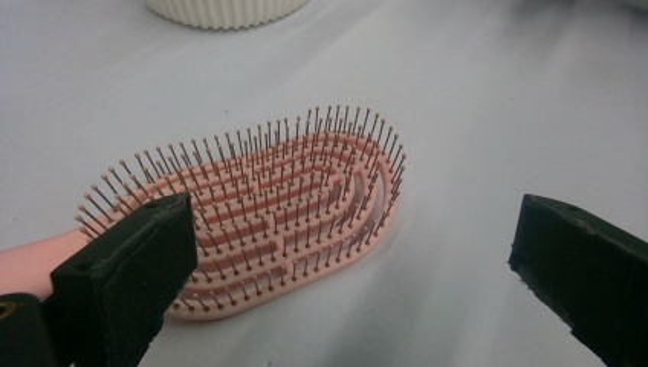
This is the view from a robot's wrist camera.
[request] Is the point at (584, 74) in excess of 4 in from the lens?
[reply] Yes
[request] What's the camera's distance to the point at (26, 118)?
[reply] 6.9 in
[request] Of the point at (288, 77) and the brush located at (283, 214), which lies nearer to the camera?
[reply] The brush located at (283, 214)
[request] Going by depth from the camera, is the point at (550, 268) the nearer one relative to the point at (384, 120)?
[reply] Yes
[request] Quick one: depth of the point at (97, 188)?
[reply] 5.8 in
[request] How much distance separates the camera from the point at (518, 182)?
[reply] 7.2 in
